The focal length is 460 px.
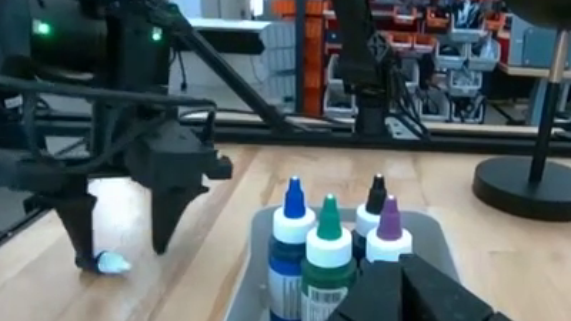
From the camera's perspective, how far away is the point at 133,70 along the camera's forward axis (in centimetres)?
36.9

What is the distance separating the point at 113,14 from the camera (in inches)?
14.14

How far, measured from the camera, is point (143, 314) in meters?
0.365

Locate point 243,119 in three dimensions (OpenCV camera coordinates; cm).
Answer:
(-6.8, -6.9, 81.1)

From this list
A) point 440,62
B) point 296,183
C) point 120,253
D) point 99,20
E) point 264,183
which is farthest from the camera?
point 440,62

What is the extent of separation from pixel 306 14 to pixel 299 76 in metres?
0.329

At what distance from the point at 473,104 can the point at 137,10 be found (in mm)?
2073

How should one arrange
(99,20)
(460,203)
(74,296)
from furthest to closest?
(460,203) > (74,296) > (99,20)

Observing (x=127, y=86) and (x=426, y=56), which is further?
(x=426, y=56)

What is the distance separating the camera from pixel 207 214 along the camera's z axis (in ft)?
1.722

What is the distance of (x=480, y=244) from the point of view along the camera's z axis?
445 millimetres

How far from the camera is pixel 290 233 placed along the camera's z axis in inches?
11.58

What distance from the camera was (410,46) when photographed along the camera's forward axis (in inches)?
85.67

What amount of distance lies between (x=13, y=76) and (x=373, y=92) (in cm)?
49.9

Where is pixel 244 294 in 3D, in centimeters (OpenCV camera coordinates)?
(-2.6, 9.0, 31.2)

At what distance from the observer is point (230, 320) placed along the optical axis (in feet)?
0.932

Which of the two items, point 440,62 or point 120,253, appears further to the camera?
point 440,62

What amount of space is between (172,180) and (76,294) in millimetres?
132

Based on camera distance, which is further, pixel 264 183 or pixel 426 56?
pixel 426 56

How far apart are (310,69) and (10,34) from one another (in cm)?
237.0

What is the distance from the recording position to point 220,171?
437 millimetres

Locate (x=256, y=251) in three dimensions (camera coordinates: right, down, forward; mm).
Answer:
(-20, 66, 337)

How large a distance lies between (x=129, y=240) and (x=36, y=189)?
14.3 cm
